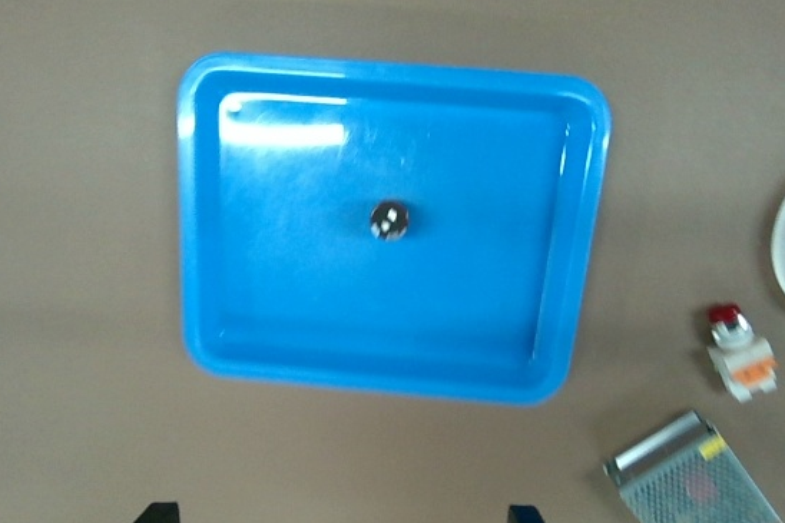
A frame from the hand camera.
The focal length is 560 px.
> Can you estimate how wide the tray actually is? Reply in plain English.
Around 33.2cm across.
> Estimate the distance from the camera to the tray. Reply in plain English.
The depth is 47.2cm.
